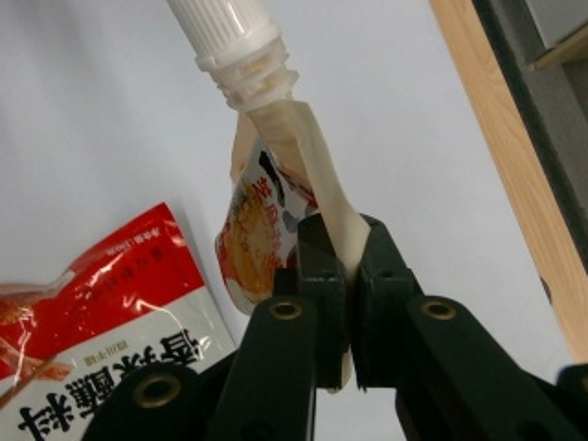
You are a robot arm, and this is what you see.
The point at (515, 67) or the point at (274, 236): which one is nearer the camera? The point at (274, 236) is closer to the camera.
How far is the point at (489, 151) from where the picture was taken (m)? Maybe 0.433 m.
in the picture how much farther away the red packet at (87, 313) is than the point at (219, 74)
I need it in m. That's about 0.171 m.
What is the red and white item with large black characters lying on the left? A food seasoning packet.
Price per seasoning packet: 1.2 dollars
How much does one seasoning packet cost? 1.2 dollars
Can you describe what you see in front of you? My dark gripper jaws are holding a cream-coloured pouch with a white cap above a white surface, with a red and white packet lying to the left.
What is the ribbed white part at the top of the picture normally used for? It is a screw cap used to close the container and keep its contents from spilling.
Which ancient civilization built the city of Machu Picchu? Machu Picchu was built by the Inca in the 15th century.
